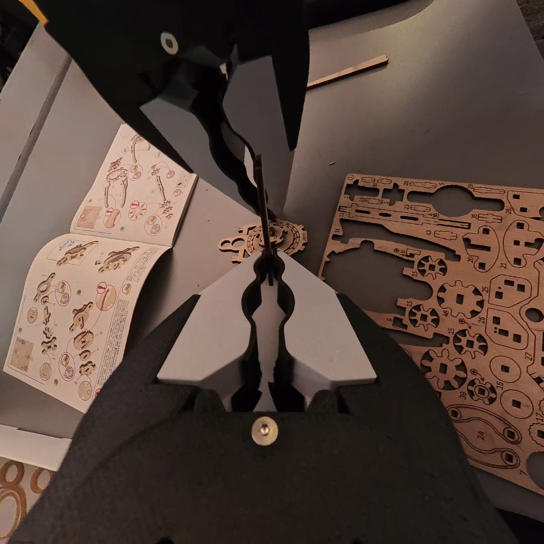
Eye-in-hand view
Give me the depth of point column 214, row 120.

Its depth is about 12 centimetres.

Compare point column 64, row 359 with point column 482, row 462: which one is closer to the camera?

Point column 482, row 462 is in front.

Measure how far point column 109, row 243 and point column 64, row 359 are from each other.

Roughly 11 centimetres in a straight line.

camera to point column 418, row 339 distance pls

Roughly 14 centimetres.

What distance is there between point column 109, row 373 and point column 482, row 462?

Roughly 24 centimetres.

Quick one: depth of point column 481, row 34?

It's roughly 19 centimetres from the lens.

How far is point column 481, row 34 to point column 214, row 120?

It's about 25 centimetres.

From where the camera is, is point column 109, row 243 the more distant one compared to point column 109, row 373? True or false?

true

